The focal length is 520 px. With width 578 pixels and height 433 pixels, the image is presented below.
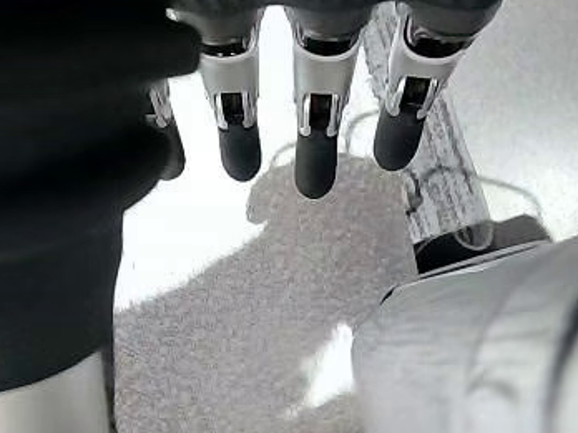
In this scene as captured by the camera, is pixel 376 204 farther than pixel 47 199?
Yes

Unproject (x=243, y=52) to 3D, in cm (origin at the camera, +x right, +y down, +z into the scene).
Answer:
(-1.3, -4.3, 14.9)

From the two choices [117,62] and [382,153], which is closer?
[117,62]

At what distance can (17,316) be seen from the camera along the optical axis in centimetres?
5.8

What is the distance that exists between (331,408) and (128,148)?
31.7 cm

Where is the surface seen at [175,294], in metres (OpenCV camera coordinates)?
(-0.067, 0.046, 0.303)

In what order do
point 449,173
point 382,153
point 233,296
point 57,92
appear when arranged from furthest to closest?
point 449,173
point 233,296
point 382,153
point 57,92

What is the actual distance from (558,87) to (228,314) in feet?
1.176

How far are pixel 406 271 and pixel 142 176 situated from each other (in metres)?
0.354

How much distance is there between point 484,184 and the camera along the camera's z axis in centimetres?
46.4

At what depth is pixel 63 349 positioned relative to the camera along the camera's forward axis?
0.208 ft

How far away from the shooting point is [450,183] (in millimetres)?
448

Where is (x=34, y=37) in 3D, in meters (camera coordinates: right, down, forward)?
(-0.024, -0.017, 0.052)

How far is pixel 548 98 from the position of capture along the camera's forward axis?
0.491 m

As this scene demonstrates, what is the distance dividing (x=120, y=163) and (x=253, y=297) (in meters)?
0.271

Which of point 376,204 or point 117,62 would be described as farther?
point 376,204

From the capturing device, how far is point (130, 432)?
27.6cm

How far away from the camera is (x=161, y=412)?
0.944ft

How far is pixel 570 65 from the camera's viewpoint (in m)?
0.499

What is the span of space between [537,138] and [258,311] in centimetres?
30.3

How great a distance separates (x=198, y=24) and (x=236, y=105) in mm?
32

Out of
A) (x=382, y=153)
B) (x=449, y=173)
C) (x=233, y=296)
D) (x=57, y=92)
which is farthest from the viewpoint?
(x=449, y=173)

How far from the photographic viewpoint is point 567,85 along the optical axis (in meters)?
0.497
